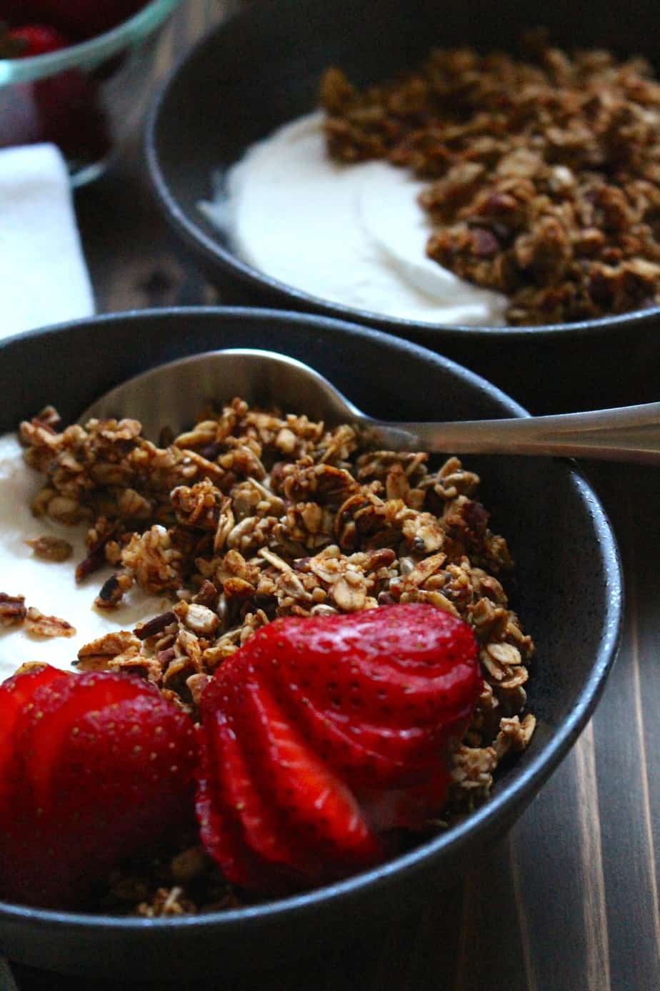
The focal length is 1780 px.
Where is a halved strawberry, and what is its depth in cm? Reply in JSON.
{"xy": [330, 741], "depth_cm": 23.4}
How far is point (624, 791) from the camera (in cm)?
27.8
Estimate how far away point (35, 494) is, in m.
0.287
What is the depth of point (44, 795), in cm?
23.5
